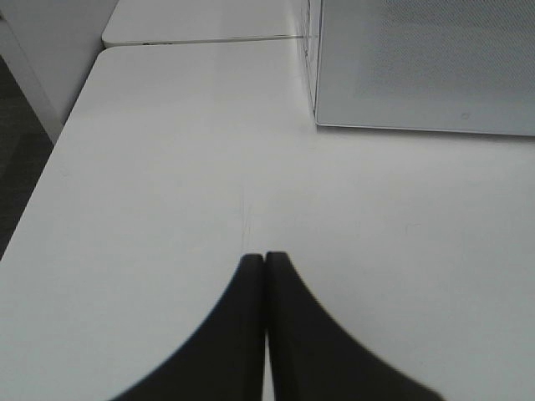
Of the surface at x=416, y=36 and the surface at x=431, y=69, the surface at x=416, y=36 is higher.
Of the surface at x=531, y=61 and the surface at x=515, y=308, the surface at x=531, y=61 is higher.
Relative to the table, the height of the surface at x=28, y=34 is 11 cm.
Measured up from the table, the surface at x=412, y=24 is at 15 cm.
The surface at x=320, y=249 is 0 cm above the table.
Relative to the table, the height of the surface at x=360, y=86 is 8 cm.
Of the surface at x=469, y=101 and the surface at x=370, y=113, the surface at x=469, y=101 is higher.
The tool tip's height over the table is 24 cm.
